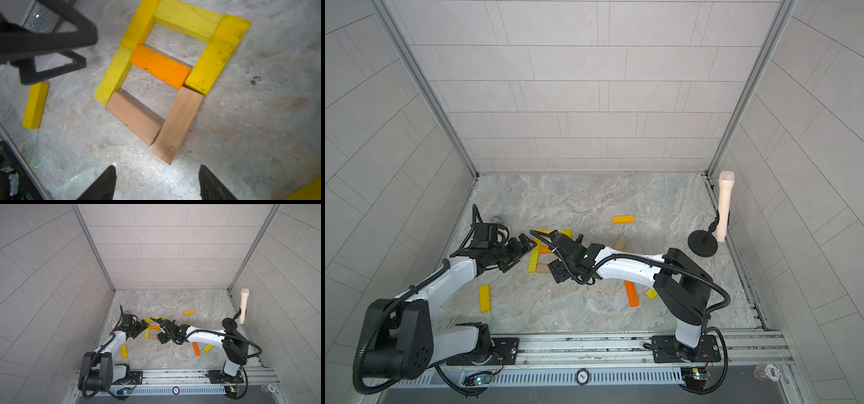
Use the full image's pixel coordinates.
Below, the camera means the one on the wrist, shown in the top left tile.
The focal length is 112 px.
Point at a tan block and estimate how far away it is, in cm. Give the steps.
Pixel: (177, 125)
Edges: (160, 158), (193, 90)
Size in the image = sqrt((193 - 160)^2 + (158 - 90)^2) = 76 px
Physical size: about 9.1 cm
Distance = focal length * physical size / size in the image = 112 * 9.1 / 76 = 13.4 cm
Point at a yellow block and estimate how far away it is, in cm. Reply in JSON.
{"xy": [215, 56], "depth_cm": 13.8}
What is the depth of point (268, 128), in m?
0.13
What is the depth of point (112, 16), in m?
0.21
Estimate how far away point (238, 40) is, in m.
0.13
